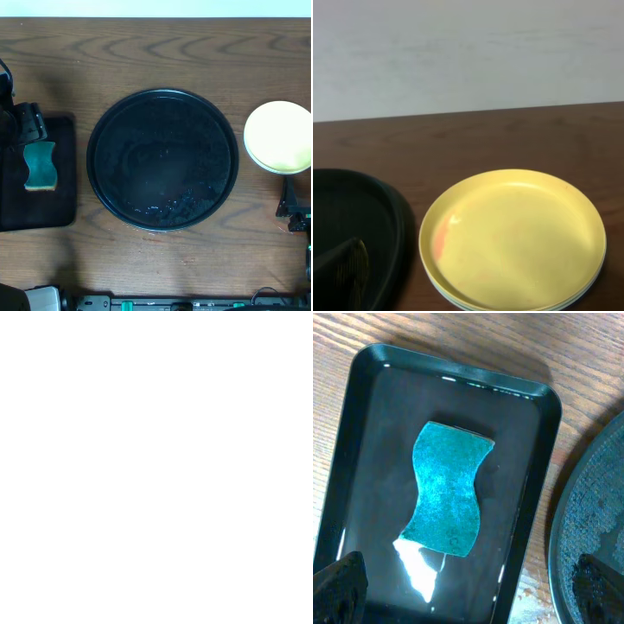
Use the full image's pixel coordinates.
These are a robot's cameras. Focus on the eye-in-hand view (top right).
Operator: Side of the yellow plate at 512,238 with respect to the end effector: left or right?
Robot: With respect to the fingers, the yellow plate at 512,238 is located on the right.
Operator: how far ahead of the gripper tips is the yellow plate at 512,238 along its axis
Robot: The approach-axis offset between the TCP and the yellow plate at 512,238 is 16.4 cm.
